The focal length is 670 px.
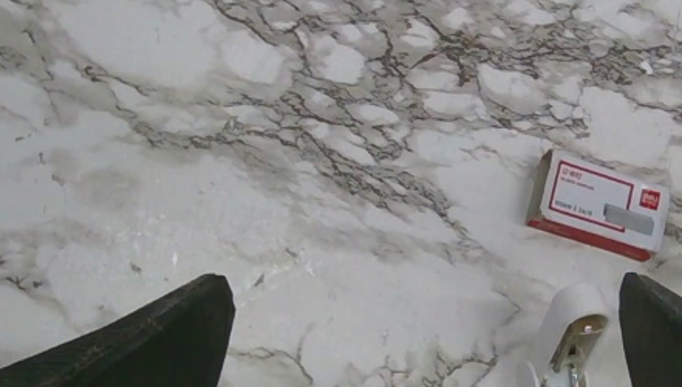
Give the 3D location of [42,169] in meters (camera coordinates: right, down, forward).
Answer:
(-0.134, -0.011, 0.333)

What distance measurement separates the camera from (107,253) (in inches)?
12.83

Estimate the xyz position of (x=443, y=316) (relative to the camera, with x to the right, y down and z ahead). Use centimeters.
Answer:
(5.1, 6.0, 32.5)

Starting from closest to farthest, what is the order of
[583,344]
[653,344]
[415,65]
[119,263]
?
[653,344] → [583,344] → [119,263] → [415,65]

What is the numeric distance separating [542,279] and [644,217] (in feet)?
0.202

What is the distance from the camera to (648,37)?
14.30 inches

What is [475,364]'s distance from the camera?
12.63 inches

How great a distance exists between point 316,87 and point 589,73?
150 millimetres

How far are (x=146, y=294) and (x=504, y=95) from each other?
203mm

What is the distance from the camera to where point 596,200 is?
324 millimetres

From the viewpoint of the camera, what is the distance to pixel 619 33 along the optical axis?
0.363 meters

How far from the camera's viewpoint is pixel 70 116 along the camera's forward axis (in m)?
0.339

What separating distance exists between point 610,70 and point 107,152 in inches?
10.37

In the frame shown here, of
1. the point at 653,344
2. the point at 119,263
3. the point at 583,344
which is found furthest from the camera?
the point at 119,263

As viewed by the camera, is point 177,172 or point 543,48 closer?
point 177,172

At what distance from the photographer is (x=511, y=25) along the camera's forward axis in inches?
14.18

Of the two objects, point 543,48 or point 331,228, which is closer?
point 331,228

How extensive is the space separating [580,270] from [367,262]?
0.111 metres

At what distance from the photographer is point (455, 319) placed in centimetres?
32.5

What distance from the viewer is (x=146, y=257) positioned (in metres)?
0.326

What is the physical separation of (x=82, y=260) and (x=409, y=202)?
0.152m

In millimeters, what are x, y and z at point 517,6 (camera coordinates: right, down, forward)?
(98, -104, 363)

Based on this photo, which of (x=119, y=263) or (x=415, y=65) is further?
(x=415, y=65)
